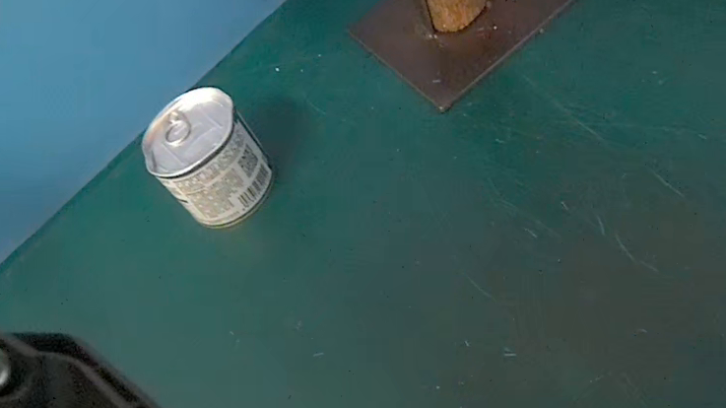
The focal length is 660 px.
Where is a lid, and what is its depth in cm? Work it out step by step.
Pixel: (188, 130)
Edges: (147, 165), (229, 97)
Size in the image = sqrt((229 - 147)^2 + (165 - 97)^2) = 107 px
Physical size: about 7.5 cm
Distance from the camera = focal length * physical size / size in the image = 660 * 7.5 / 107 = 46.3 cm
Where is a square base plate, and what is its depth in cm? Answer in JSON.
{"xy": [444, 65], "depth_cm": 51.1}
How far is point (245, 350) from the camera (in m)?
0.446
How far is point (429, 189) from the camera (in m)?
0.461
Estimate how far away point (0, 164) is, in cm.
57.5
